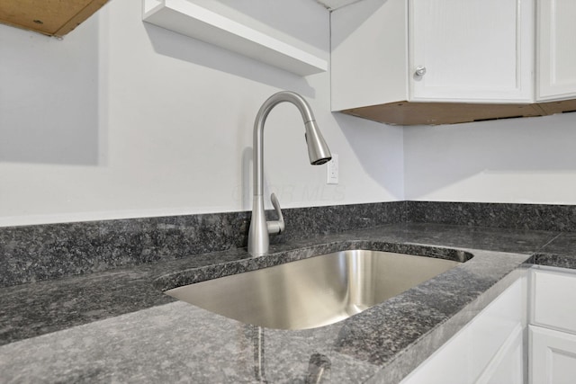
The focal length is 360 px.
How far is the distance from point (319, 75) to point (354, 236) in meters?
0.62

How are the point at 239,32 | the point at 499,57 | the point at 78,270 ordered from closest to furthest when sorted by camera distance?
the point at 78,270, the point at 239,32, the point at 499,57

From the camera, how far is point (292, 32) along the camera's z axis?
126 centimetres

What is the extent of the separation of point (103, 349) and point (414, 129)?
176 cm

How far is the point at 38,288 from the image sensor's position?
627mm

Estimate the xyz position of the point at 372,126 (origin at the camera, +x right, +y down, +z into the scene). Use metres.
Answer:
(0.39, -0.30, 1.66)

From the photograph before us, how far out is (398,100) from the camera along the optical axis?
1263 millimetres

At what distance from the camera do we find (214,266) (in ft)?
2.63

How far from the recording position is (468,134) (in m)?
1.68

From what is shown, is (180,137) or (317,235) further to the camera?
(317,235)

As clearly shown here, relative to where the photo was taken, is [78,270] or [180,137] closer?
[78,270]

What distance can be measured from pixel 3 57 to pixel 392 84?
3.56 ft

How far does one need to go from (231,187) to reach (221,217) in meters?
0.10

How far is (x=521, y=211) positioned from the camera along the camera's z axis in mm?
1524

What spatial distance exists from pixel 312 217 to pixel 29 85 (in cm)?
87

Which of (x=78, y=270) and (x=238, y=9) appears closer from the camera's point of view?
(x=78, y=270)

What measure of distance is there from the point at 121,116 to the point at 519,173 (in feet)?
5.08

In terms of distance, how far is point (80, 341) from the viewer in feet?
1.32

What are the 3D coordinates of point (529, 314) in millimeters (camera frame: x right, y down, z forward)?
(647, 328, 967)

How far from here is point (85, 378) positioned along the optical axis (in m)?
0.32

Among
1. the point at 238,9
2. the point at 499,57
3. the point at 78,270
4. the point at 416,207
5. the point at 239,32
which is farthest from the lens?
the point at 416,207

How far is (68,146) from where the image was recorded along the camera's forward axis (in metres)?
0.73

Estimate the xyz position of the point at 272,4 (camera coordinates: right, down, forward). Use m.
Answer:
(-0.05, -0.61, 1.18)
